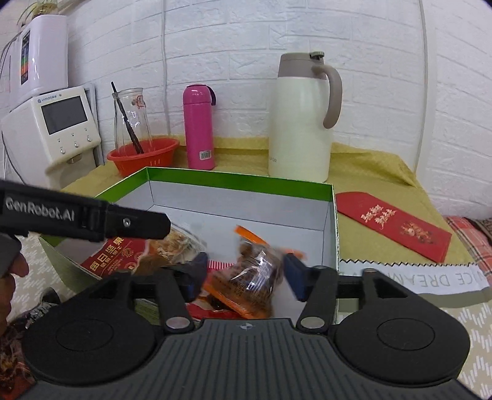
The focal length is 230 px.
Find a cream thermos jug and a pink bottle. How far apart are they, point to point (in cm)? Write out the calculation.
Cream thermos jug: pixel (306, 104), depth ≈ 38.0 cm
Pink bottle: pixel (199, 98), depth ≈ 45.3 cm
Difference in the image plane ≈ 21.6 cm
Depth difference = 45.3 - 38.0 = 7.3 cm
Total distance = √(difference in the image plane² + depth difference²) = √(21.6² + 7.3²) = 22.8 cm
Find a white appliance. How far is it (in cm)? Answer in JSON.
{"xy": [58, 145], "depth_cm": 47.8}
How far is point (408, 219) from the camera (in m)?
0.311
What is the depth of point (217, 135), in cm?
57.1
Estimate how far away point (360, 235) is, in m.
0.287
